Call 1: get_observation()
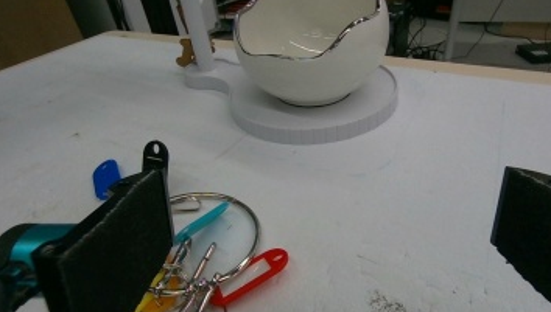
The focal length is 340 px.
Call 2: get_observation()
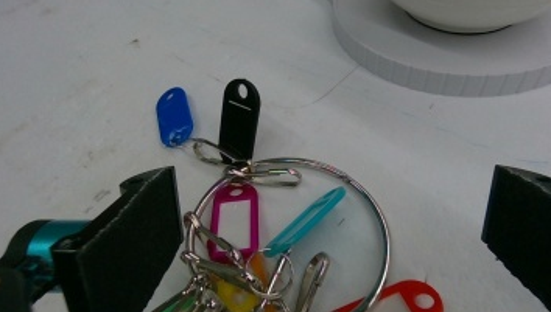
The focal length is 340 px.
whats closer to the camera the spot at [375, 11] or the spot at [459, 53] spot at [459, 53]
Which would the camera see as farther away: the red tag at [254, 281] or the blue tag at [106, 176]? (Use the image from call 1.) blue tag
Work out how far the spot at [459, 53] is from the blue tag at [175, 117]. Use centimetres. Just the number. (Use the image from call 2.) 16.8
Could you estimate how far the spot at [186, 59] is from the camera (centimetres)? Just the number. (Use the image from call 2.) 25.0
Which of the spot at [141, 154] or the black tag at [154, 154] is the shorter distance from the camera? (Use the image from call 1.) black tag at [154, 154]
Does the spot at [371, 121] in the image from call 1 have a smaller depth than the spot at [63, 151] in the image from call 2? no
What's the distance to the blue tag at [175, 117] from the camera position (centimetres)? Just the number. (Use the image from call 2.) 20.3
